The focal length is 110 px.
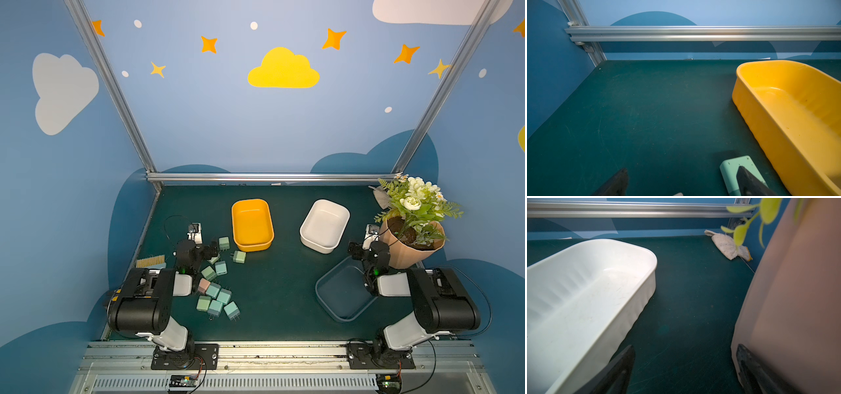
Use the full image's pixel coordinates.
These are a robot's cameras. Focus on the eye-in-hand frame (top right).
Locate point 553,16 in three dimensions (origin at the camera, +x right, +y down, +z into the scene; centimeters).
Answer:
(-32.9, -21.1, 28.1)

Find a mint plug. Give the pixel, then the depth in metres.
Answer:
[730, 168], 0.142 metres

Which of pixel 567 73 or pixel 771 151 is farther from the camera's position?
pixel 567 73

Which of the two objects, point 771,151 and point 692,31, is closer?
point 771,151

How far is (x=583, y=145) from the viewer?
187mm

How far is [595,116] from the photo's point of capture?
9.01 inches

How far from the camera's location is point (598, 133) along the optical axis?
0.202 metres

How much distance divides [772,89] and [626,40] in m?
0.421

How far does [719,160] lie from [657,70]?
280 mm

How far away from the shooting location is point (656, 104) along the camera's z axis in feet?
0.820

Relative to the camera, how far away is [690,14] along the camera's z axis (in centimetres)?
33.0

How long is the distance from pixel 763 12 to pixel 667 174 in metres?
0.463

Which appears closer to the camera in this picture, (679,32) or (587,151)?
(587,151)

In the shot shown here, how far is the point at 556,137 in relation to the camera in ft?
0.641

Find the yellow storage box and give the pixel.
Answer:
(748, 108)

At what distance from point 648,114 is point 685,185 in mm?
138

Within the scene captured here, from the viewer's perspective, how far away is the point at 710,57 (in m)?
0.407

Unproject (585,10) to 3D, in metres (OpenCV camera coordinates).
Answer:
(-0.288, -0.261, 0.328)

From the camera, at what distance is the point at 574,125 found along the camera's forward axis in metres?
0.214
